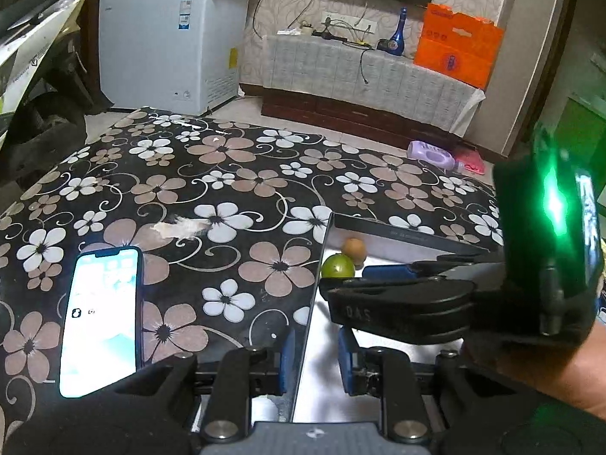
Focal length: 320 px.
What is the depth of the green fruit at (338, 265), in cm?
28.9
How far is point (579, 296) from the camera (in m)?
0.090
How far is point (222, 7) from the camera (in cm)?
130.0
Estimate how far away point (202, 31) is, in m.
1.257
